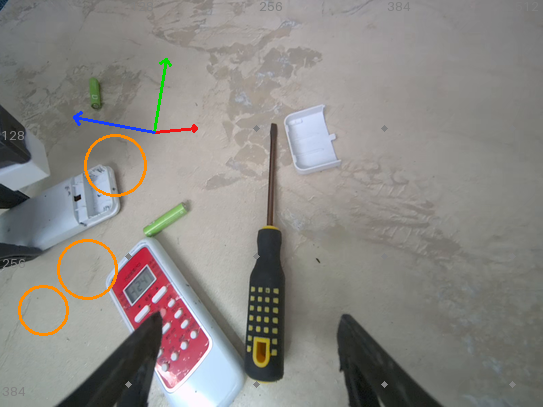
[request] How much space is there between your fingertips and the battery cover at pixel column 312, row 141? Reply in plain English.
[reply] About 15.9 cm from the battery cover at pixel column 312, row 141.
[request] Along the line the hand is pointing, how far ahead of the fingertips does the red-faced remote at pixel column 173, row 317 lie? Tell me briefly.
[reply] About 5.6 cm along the axis.
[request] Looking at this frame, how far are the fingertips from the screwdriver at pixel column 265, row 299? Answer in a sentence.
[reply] Distance is 6.2 cm.
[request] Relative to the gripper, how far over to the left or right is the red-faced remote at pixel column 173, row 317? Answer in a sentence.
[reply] It's 5.5 cm left.
